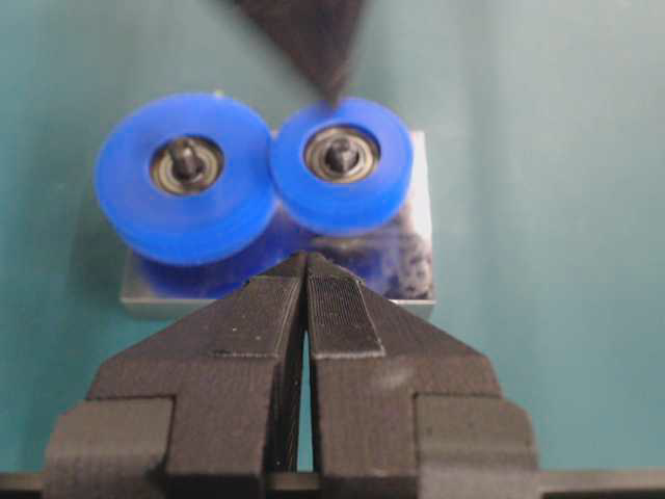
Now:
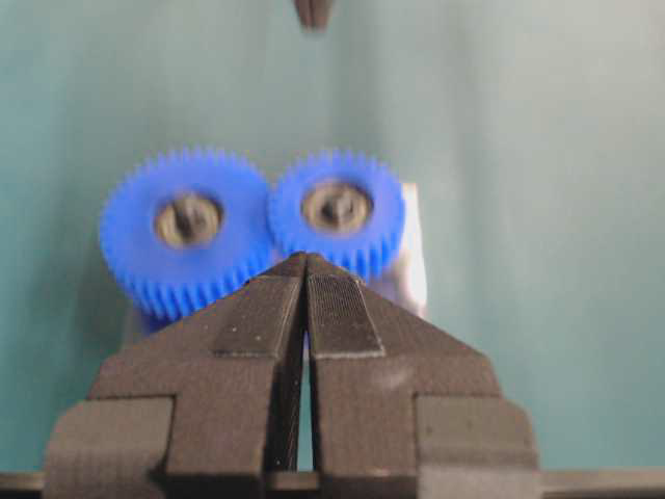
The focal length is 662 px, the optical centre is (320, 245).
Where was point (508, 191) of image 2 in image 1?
[518, 136]
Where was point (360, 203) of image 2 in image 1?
[366, 150]
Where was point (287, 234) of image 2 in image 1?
[290, 183]
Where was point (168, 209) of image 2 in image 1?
[165, 157]
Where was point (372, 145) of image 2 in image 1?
[378, 84]
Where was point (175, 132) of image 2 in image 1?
[171, 67]
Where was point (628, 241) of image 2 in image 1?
[639, 191]
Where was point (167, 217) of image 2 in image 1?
[164, 165]
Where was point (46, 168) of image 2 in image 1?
[37, 105]
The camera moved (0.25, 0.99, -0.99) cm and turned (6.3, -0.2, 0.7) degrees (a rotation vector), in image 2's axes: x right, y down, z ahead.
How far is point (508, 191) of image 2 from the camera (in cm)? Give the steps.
In image 1: (518, 136)
Lens distortion: small
Corrected for the turn = (518, 136) rotated by (-6.3, 0.2, -0.7) degrees = (517, 207)
Shift in y = 207 - 191 = 16 px
Pixels from centre = 207 - 245 = -38 px
Depth = (focal length × move down - pixels from centre × move ahead) / shift = (662 × 0.99 - (-38) × (-0.99)) / 16 = (655.38 - 37.62) / 16 = 617.76 / 16 = 38.6 cm
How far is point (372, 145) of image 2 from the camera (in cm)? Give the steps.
In image 1: (378, 84)
Lens distortion: small
Corrected for the turn = (378, 84) rotated by (-6.3, 0.2, -0.7) degrees = (378, 159)
Shift in y = 159 - 145 = 14 px
Pixels from centre = 159 - 245 = -86 px
Depth = (focal length × move down - pixels from centre × move ahead) / shift = (662 × 0.99 - (-86) × (-0.99)) / 14 = (655.38 - 85.14) / 14 = 570.24 / 14 = 40.7 cm
